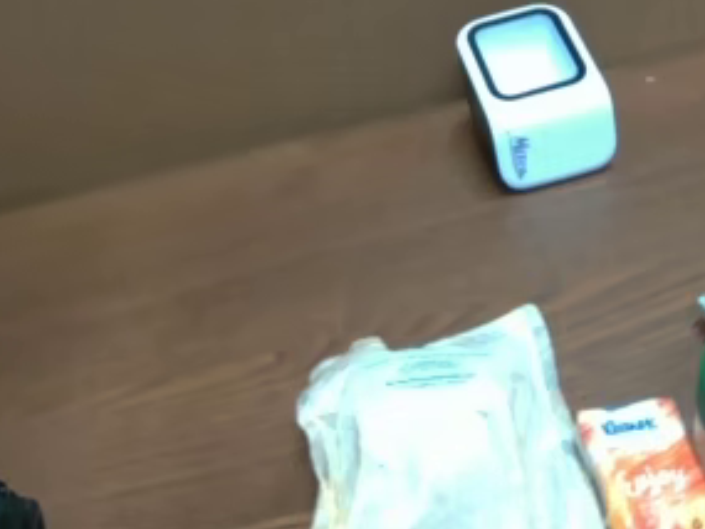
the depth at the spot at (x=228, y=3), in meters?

0.654 m

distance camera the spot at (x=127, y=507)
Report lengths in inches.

18.1 in

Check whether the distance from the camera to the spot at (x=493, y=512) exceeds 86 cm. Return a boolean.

false

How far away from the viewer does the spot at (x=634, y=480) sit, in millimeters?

360 mm

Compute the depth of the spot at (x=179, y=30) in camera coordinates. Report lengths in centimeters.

66.9 cm

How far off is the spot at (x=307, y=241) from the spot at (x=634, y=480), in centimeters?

31.5 cm

